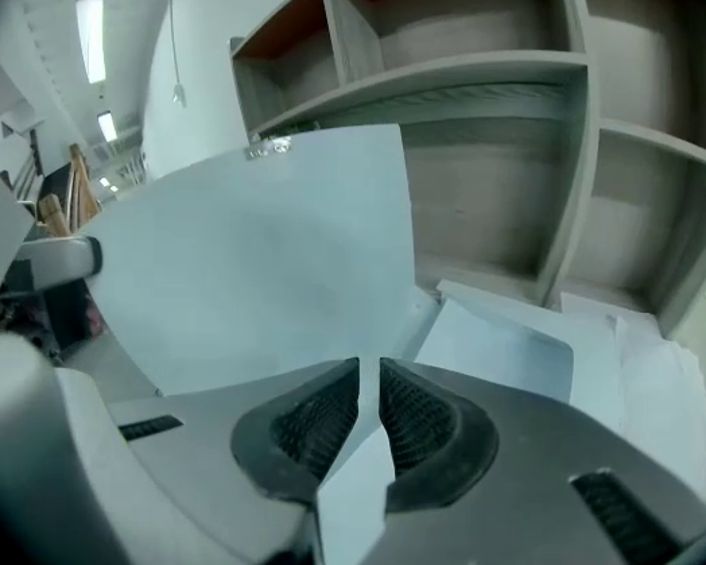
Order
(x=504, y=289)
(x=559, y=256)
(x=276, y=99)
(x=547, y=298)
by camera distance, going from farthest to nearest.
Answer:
(x=276, y=99), (x=504, y=289), (x=547, y=298), (x=559, y=256)

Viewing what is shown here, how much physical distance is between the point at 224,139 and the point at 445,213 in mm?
533

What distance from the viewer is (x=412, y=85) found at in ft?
0.696

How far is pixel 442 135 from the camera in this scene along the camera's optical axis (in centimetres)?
28.6

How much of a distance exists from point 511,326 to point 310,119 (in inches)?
20.07

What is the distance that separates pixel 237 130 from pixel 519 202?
631 millimetres

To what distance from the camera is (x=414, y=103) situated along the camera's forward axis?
0.267 meters

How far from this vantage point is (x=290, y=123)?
345 mm

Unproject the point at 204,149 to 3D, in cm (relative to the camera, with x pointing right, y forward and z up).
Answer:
(-34.4, 34.9, 28.9)

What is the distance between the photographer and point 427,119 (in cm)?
27.9

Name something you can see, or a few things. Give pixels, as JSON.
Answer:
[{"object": "pale sheet", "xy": [357, 486]}, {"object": "raised cover", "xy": [263, 271]}]

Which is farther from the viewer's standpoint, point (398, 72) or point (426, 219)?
point (426, 219)

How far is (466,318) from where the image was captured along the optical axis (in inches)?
10.21

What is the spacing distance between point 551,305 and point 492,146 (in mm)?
278

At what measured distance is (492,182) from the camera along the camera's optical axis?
285mm

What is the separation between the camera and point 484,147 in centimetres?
25.8

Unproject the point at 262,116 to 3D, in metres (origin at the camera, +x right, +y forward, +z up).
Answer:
(-0.240, 0.398, 0.410)

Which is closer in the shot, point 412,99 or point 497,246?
point 412,99
